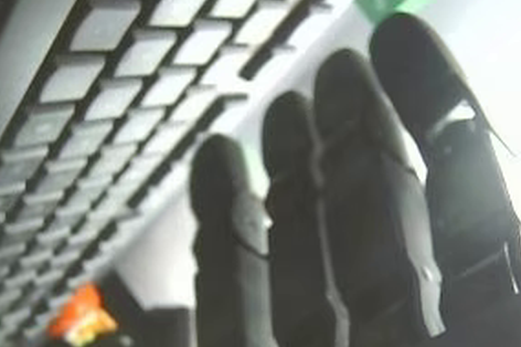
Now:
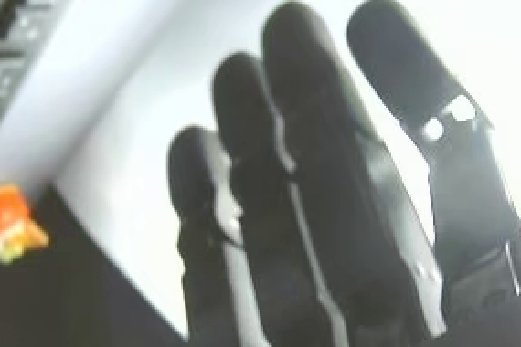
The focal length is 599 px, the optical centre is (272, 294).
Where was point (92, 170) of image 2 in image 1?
[154, 257]
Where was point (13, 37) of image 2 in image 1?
[142, 206]
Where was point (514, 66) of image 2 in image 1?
out of view
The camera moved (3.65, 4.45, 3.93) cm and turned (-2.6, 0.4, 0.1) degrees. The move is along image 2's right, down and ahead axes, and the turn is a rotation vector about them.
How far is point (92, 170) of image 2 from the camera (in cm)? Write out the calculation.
In image 1: (154, 257)
Lens distortion: small
Without the rotation = (154, 257) rotated by (2.6, -0.4, -0.1) degrees = (149, 230)
Shift in y = 230 - 170 = 60 px
Pixels from centre = 230 - 294 = -64 px
Depth = (focal length * move down - pixels from centre * move ahead) / shift = (599 * 4.45 - (-64) * 3.93) / 60 = (2665.55 - (-251.52)) / 60 = 2917.07 / 60 = 48.6 cm
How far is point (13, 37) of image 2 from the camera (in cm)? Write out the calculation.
In image 1: (142, 206)
Lens distortion: small
Without the rotation = (142, 206) rotated by (2.6, -0.4, -0.1) degrees = (136, 178)
Shift in y = 178 - 37 = 141 px
Pixels from centre = 178 - 294 = -116 px
Depth = (focal length * move down - pixels from centre * move ahead) / shift = (599 * 4.45 - (-116) * 3.93) / 141 = (2665.55 - (-455.88)) / 141 = 3121.43 / 141 = 22.1 cm
